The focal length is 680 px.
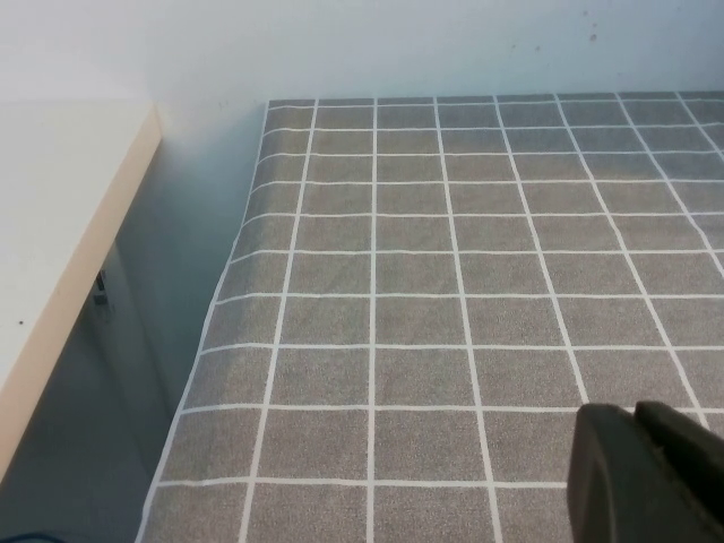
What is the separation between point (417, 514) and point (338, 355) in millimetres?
103

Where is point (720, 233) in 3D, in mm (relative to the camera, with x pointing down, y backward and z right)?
(-31, -457, 240)

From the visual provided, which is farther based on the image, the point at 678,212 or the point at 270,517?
the point at 678,212

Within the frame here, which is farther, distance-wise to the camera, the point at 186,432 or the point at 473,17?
the point at 473,17

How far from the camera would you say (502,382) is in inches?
13.90

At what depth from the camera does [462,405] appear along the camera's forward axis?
1.121 ft

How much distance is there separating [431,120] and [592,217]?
0.176 metres

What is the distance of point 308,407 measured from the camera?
341 mm

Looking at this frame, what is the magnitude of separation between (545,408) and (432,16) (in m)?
0.362

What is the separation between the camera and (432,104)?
0.613 metres

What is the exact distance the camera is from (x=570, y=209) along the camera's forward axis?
490 mm

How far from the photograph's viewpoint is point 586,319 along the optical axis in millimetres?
394

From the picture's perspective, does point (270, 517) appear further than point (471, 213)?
No

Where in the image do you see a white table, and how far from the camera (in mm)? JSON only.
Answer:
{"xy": [57, 225], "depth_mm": 457}

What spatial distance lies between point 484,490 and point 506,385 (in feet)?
0.214

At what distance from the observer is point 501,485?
1.000 feet

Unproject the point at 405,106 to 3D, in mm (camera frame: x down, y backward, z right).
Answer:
(-155, -611, 43)

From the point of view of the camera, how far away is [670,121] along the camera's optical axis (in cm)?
57.7
